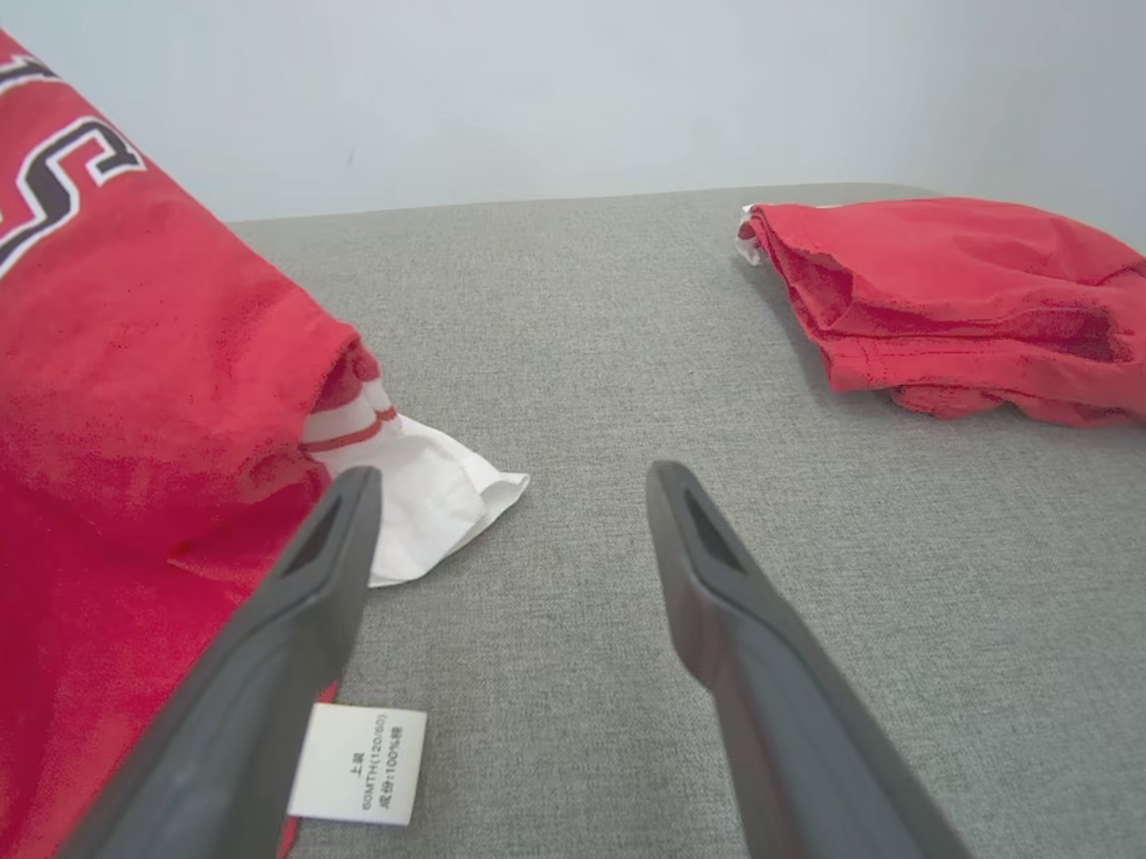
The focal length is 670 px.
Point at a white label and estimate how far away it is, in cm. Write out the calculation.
Location: (358, 764)
Edge pixels: (351, 821), (362, 708)
Apparent span = sqrt((362 - 351)^2 + (821 - 708)^2) = 114 px
True span ≈ 2.6 cm
Distance from the camera = focal length * true span / apparent span = 670 * 2.6 / 114 = 15.3 cm
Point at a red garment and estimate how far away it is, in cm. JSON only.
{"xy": [975, 305], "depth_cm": 22.1}
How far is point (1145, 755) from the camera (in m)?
0.160
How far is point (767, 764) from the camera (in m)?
0.066
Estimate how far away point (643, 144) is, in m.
0.601
